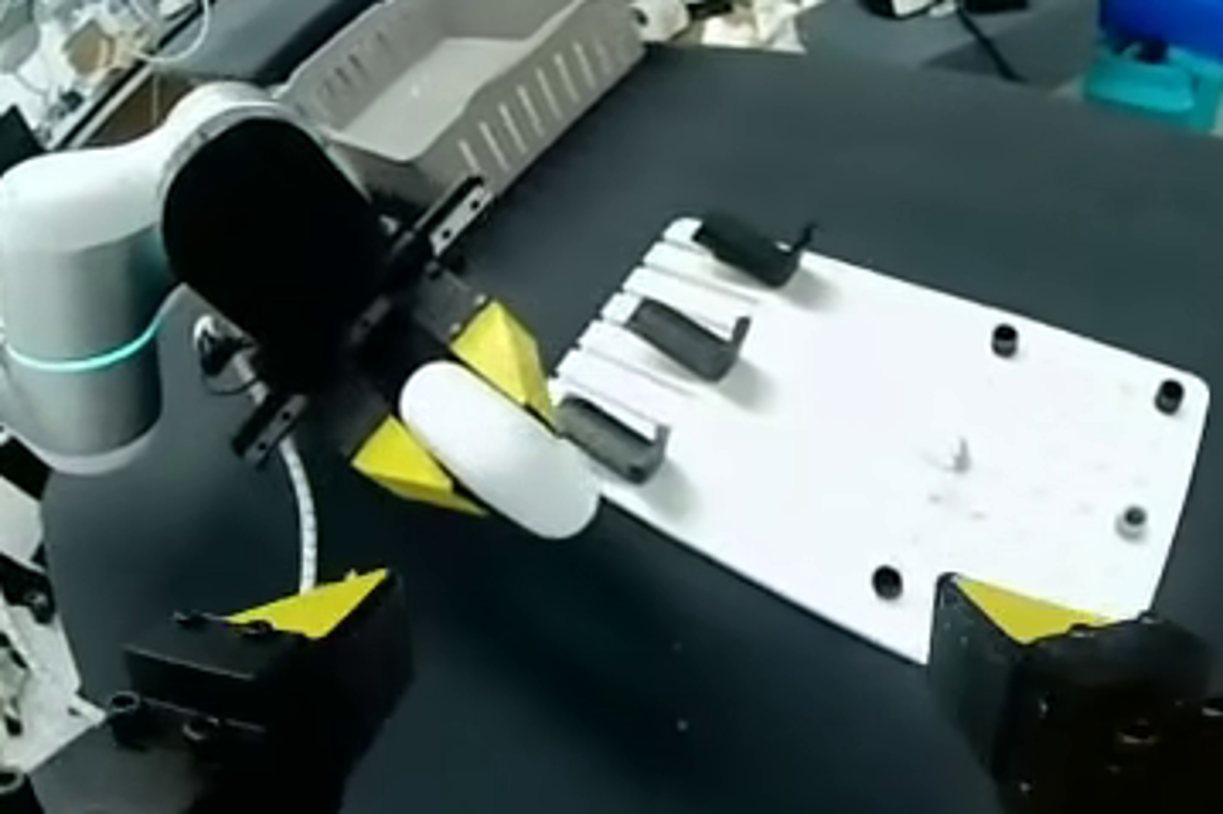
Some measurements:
Can u tell how long the case is
(A) 8 centimeters
(B) 6 centimeters
Answer:
(B)
Across, is the case bigger than 4 centimeters?
(A) No
(B) Yes
Answer:
(A)
